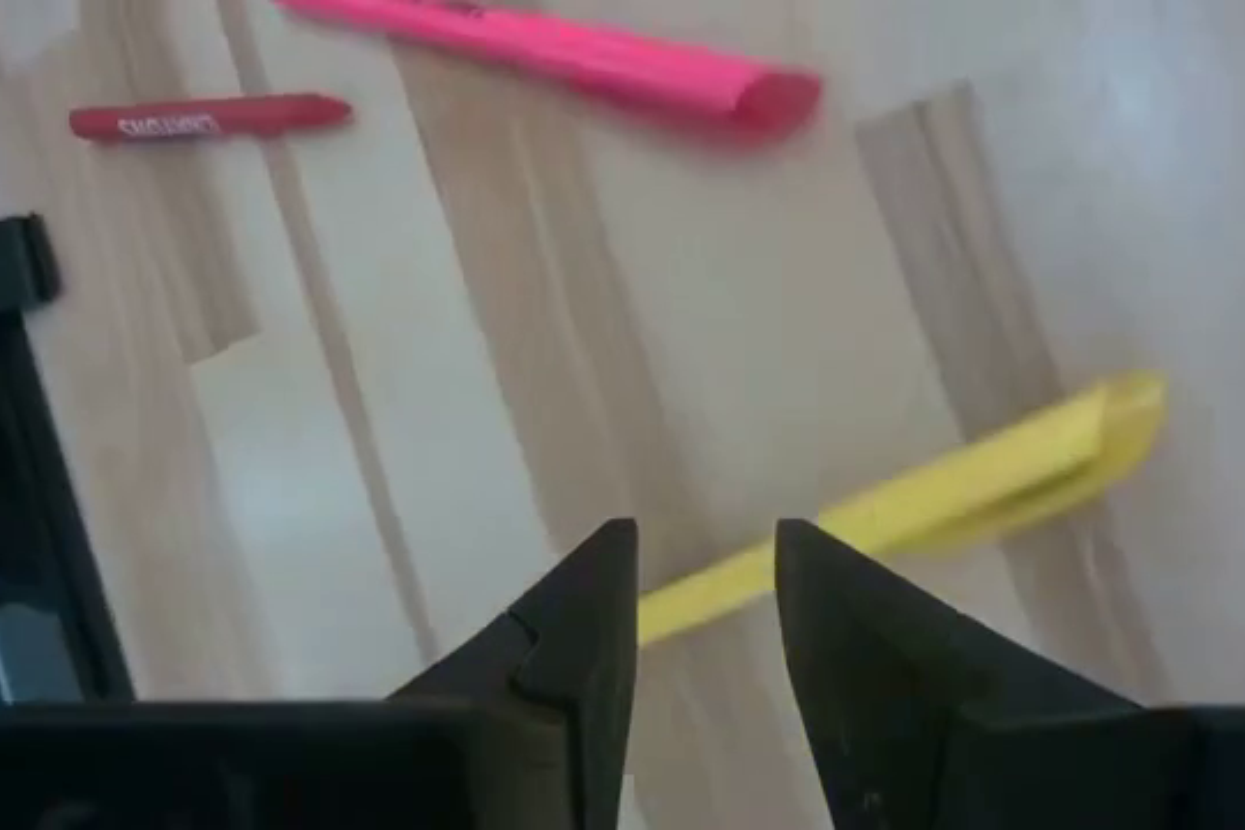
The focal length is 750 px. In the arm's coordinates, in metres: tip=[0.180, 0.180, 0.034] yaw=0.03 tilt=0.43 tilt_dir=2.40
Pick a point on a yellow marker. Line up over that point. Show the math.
Yellow marker: pixel (909, 512)
Where the gripper would land: (760, 494)
Error right in the image ~ 0.028 m
Error up in the image ~ 0.000 m
Image right, in the arm's axes = (cos(yaw), sin(yaw)) = (cos(0.03), sin(0.03)) = (1.000, 0.030)
Image up, in the arm's axes = (-sin(yaw), cos(yaw)) = (-0.030, 1.000)
Move = error right * image right + error up * image up = 0.028 * (1.000, 0.030) + 0.000 * (-0.030, 1.000) = (0.028, 0.001) m
Goal = tip + move = (0.180, 0.180) + (0.028, 0.001) = (0.208, 0.181) m
Length of the move = sqrt(0.028**2 + 0.001**2) = 0.028 m
Lined up before the move (within 0.02 m)? 0.028 >= 0.02, so no
